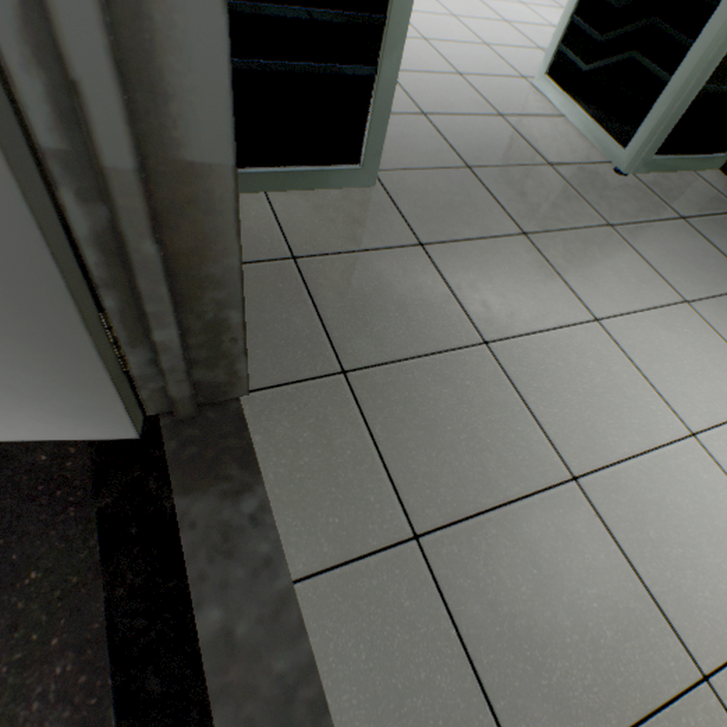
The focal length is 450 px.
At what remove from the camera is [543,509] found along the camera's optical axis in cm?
113

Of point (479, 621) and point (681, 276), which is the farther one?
point (681, 276)

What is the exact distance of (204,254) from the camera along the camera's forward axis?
0.81 m

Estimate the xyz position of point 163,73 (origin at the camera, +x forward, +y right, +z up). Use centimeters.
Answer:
(58, -25, 36)

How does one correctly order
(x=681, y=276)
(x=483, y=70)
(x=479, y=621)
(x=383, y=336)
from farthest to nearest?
1. (x=483, y=70)
2. (x=681, y=276)
3. (x=383, y=336)
4. (x=479, y=621)

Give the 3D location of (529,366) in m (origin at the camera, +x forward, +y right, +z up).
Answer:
(1.44, 0.54, -0.02)

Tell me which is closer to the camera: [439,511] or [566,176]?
[439,511]

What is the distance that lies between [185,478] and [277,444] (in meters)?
0.22

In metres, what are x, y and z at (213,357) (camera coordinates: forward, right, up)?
(1.02, -0.34, 0.01)

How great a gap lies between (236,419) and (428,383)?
21.9 inches

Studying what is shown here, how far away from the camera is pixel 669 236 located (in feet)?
6.99

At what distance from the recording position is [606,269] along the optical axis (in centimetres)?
186

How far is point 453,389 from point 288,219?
0.89 m

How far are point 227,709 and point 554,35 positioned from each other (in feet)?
11.6

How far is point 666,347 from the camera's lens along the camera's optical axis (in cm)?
162

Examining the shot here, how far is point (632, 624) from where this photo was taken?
985 millimetres

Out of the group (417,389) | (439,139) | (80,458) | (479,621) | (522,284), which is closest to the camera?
(479,621)

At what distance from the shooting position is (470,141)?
2349mm

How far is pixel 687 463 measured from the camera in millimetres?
1308

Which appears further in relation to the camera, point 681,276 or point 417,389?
point 681,276

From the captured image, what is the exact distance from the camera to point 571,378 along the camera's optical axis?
56.7 inches

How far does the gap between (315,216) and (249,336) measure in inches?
25.4

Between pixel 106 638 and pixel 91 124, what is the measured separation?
2.79 ft
